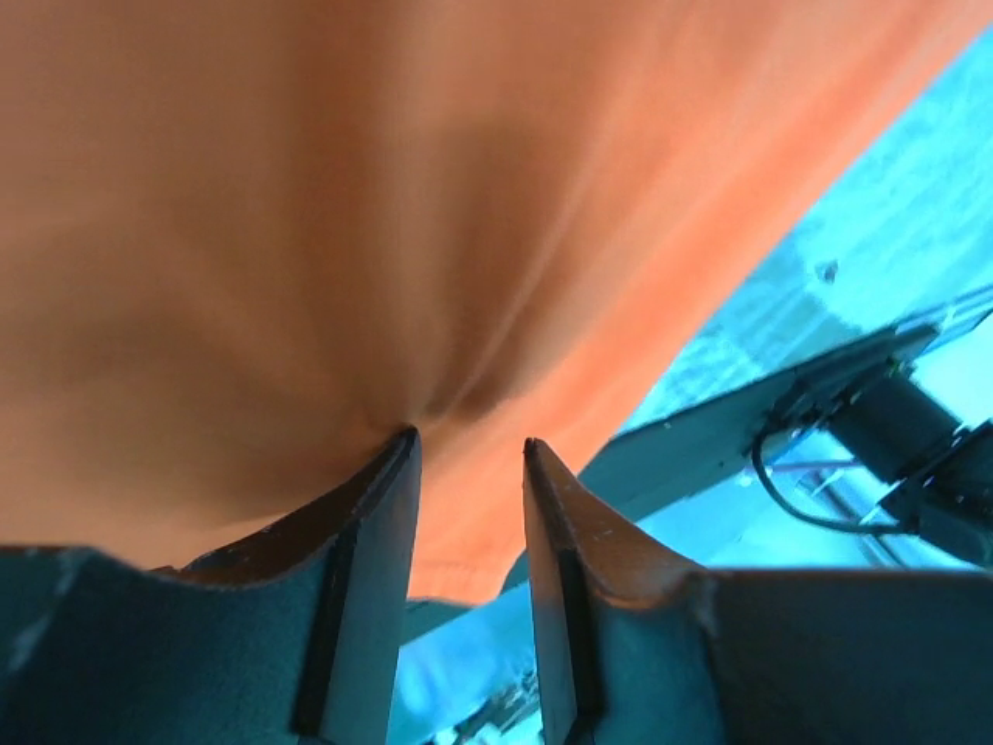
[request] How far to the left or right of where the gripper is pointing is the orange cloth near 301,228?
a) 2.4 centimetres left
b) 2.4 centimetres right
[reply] a) 2.4 centimetres left
